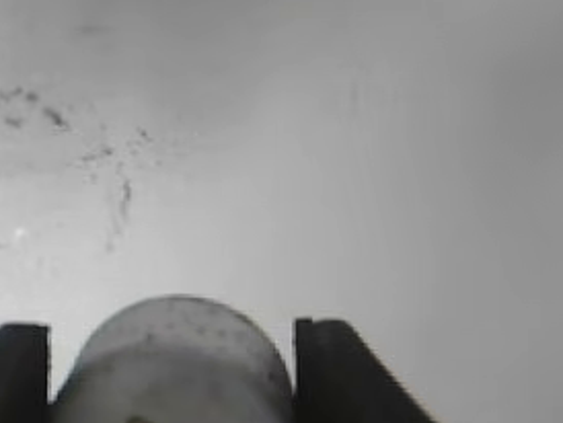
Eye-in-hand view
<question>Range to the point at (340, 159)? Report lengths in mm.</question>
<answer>about 187 mm</answer>
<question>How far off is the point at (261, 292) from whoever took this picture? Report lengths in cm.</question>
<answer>about 19.4 cm</answer>
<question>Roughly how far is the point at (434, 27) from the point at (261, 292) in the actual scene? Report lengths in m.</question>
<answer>about 0.059 m</answer>
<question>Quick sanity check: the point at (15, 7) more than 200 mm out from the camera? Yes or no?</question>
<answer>no</answer>
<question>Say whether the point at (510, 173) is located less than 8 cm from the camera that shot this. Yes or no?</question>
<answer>no</answer>
